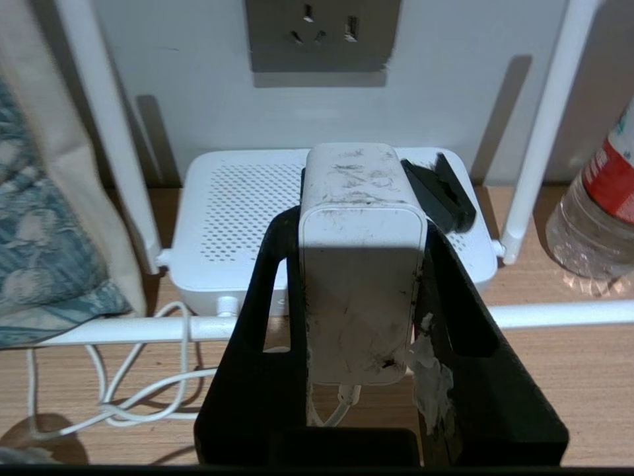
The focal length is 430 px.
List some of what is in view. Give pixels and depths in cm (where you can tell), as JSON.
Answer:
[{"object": "white adapter", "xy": [359, 264], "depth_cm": 11.2}, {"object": "router", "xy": [237, 211], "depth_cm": 31.2}, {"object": "grey wall socket", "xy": [323, 33]}]

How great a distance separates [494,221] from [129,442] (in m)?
0.299

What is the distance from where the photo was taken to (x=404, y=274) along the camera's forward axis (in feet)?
0.370

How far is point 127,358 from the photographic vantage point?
271 mm

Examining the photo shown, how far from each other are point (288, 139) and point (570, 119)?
21.9 centimetres

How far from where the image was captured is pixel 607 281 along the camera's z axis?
30.6cm

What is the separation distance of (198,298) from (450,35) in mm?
239

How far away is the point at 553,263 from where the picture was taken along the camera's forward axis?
1.047ft

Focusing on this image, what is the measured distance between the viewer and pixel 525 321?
11.03 inches

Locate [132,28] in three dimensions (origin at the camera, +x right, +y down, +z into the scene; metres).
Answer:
(-0.123, -0.139, 0.286)

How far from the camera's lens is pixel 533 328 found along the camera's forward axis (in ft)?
0.936

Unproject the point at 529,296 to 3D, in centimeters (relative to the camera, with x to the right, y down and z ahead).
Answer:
(15.2, 4.2, 30.5)

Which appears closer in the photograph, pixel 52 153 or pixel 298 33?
pixel 52 153

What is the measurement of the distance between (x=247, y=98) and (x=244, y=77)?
0.018 metres

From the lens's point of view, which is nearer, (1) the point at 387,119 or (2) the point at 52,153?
(2) the point at 52,153

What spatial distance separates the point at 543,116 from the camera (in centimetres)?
23.4

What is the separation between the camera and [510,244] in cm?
28.8
